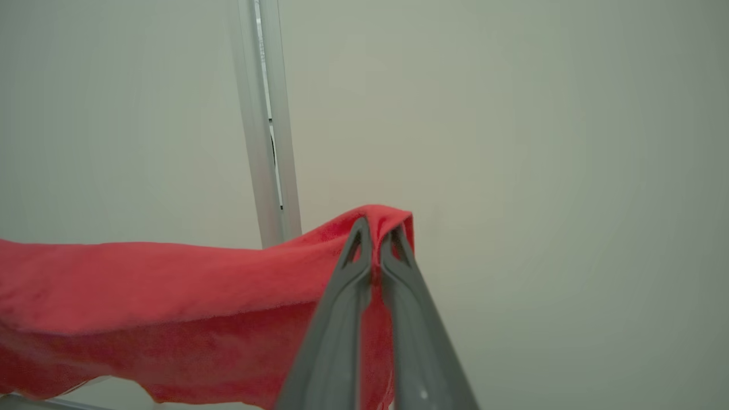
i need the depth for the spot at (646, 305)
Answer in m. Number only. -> 0.453
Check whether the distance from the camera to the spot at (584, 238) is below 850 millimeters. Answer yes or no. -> Yes.
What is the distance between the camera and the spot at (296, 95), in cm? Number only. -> 45.1
